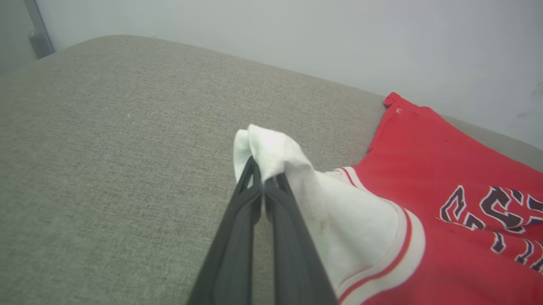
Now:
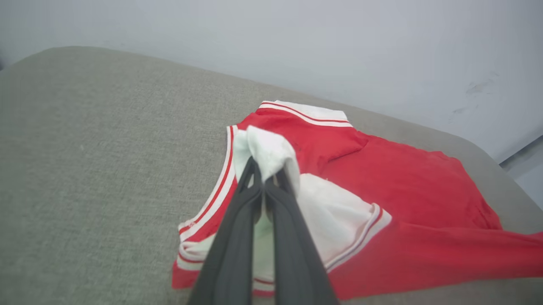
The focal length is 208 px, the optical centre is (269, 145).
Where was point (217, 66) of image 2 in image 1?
[257, 61]
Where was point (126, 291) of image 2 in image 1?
[166, 267]
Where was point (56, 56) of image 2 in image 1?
[109, 40]
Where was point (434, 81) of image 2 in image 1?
[493, 79]
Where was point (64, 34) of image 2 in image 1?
[115, 30]
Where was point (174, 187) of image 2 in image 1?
[222, 160]
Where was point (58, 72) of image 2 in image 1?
[110, 52]
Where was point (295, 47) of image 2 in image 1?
[339, 40]
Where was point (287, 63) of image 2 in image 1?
[330, 57]
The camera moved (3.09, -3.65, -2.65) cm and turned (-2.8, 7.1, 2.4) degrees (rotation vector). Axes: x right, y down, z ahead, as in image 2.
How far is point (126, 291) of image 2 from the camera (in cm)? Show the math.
Same point in image 1: (166, 267)
Lens distortion: too large to triangulate
Estimated depth ~ 15.0 cm
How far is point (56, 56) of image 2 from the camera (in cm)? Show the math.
Same point in image 1: (109, 40)
Lens distortion: too large to triangulate
Estimated depth ~ 33.0 cm
